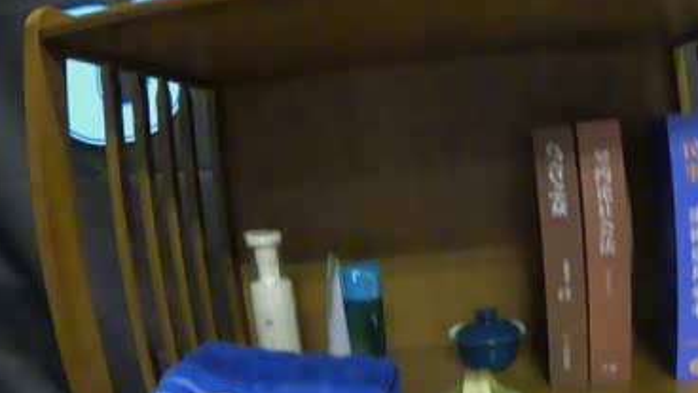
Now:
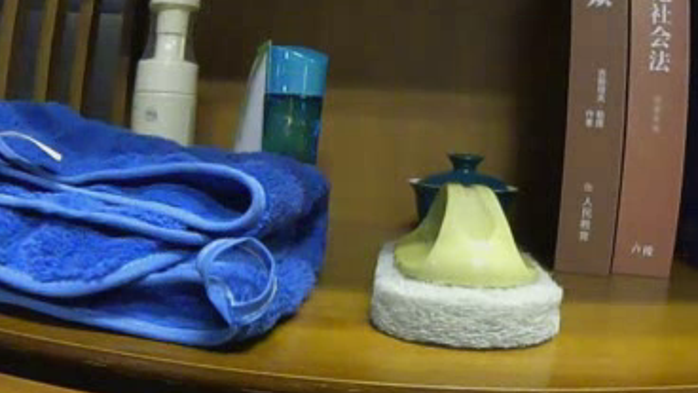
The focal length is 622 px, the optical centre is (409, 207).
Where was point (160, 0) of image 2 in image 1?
[255, 239]
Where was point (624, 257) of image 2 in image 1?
[597, 376]
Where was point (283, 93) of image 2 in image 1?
[355, 300]
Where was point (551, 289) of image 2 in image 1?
out of view
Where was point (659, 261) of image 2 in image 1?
[621, 375]
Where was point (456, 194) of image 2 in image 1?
[468, 387]
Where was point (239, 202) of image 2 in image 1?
out of view
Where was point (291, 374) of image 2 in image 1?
out of view
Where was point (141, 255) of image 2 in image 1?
out of view
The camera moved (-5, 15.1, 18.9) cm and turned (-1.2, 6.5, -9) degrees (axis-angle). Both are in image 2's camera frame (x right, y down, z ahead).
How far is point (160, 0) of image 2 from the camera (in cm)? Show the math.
In image 1: (255, 239)
Lens distortion: too large to triangulate
Estimated depth: about 36.7 cm
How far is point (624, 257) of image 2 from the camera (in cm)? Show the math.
In image 1: (597, 376)
Lens distortion: too large to triangulate
Estimated depth: about 36.7 cm
